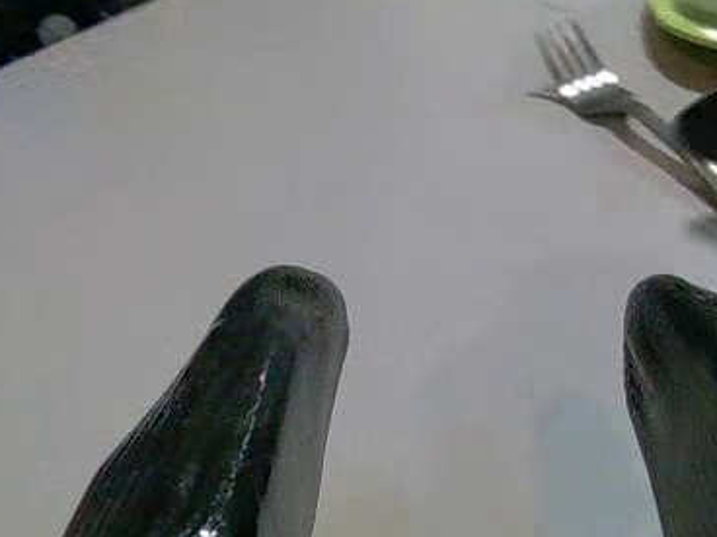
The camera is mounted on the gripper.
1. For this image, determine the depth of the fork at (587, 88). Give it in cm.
34.9
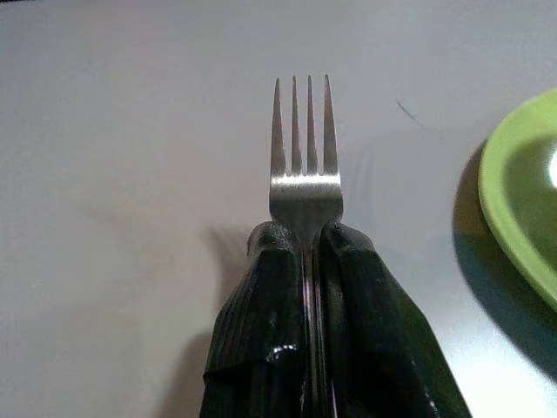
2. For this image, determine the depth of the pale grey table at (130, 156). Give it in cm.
20.0
